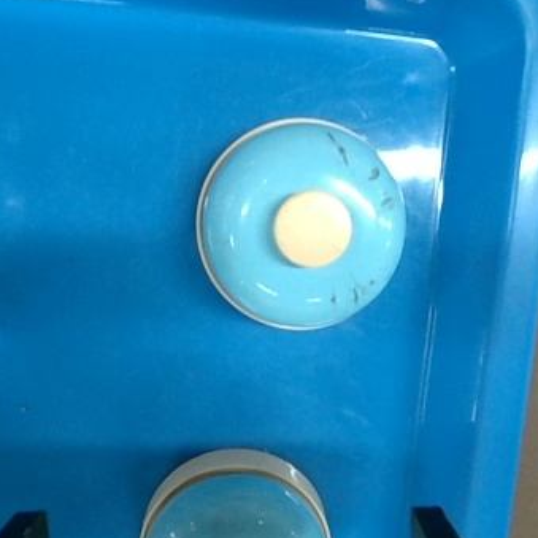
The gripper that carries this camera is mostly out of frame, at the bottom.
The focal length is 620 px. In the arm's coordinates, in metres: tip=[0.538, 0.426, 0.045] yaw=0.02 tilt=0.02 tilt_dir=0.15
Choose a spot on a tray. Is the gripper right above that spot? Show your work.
Tray: at (3, 99)
Where the gripper would land: (233, 478)
Error right in the image ≈ -0.070 m
Error up in the image ≈ 0.118 m
Image right, in the arm's axes = (cos(yaw), sin(yaw)) = (cos(0.02), sin(0.02)) = (1.000, 0.020)
Image up, in the arm's axes = (-sin(yaw), cos(yaw)) = (-0.020, 1.000)
Move = error right × image right + error up × image up = -0.070 × (1.000, 0.020) + 0.118 × (-0.020, 1.000) = (-0.072, 0.117) m
New position = tip + move = (0.538, 0.426) + (-0.072, 0.117) = (0.466, 0.543) m
Distance to move = √((-0.072)² + 0.117²) = 0.137 m
Lined up (within 0.02 m)? 0.137 ≥ 0.02, so no
